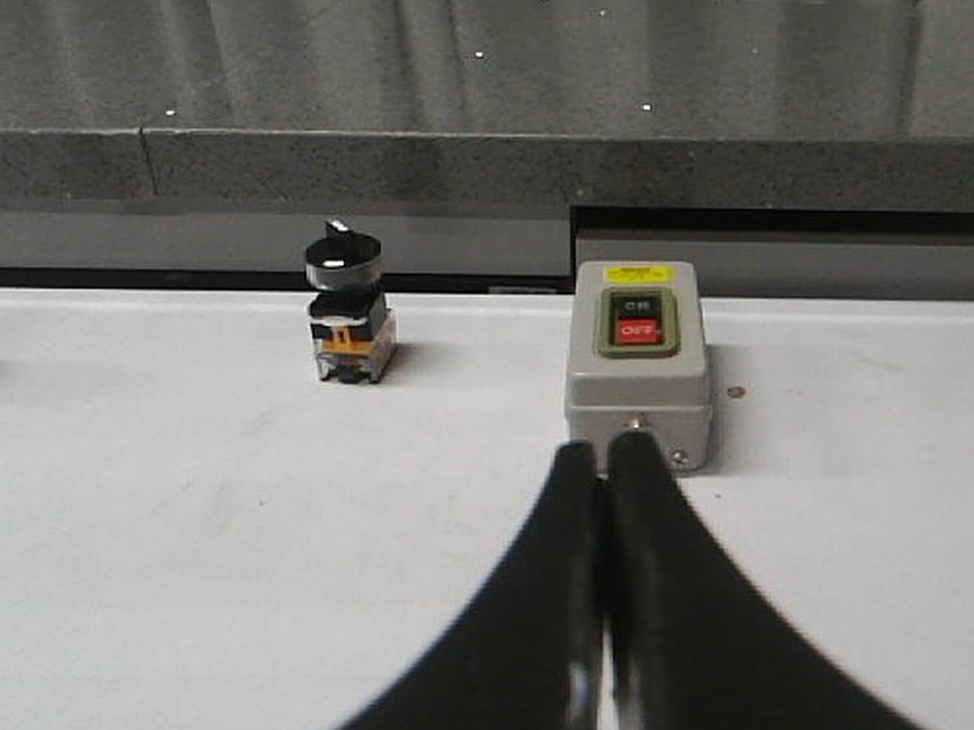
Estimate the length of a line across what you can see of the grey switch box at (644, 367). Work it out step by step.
Actual size ≈ 5.7 cm
Edge pixels: (569, 366), (712, 369)
Apparent size = √((712 - 569)² + (369 - 366)²) = 143 px
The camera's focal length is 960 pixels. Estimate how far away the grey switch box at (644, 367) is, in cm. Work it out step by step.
Distance = focal length × actual size / apparent size = 960 × 5.7 / 143 = 38.3 cm
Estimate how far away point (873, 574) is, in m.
0.35
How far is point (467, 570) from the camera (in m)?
0.35
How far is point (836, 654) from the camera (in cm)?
31.8
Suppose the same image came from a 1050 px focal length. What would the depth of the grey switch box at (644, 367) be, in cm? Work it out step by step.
Distance = focal length × actual size / apparent size = 1050 × 5.7 / 143 = 41.9 cm
